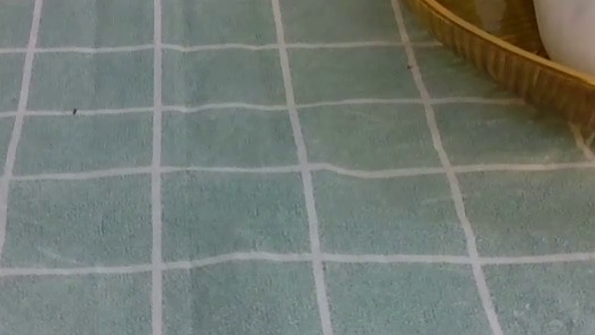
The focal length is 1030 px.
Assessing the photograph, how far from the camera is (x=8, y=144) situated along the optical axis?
1.125 feet

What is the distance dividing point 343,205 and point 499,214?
4.9 centimetres

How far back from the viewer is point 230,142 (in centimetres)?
35.2

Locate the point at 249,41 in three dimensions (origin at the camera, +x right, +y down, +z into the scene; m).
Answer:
(-0.019, -0.048, 0.401)

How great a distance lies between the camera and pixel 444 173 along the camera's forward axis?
34.5 centimetres

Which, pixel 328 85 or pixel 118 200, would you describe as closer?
pixel 118 200

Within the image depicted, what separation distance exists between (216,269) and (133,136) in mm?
70

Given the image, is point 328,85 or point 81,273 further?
point 328,85

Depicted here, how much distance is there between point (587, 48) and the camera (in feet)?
1.168

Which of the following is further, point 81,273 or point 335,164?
point 335,164

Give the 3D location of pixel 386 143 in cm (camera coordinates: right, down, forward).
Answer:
(3.0, -0.8, 35.5)

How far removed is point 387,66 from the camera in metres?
0.391

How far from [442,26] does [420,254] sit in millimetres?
92

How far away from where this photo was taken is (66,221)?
315mm

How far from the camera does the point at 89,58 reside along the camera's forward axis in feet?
1.263

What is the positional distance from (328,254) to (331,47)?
115 mm

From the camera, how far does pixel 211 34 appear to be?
404mm

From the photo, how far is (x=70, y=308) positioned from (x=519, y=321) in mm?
127

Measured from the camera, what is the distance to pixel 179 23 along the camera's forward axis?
40.8 cm

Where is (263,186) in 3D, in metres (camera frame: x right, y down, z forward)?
(-0.011, 0.006, 0.334)

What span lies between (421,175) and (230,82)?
8.2 cm
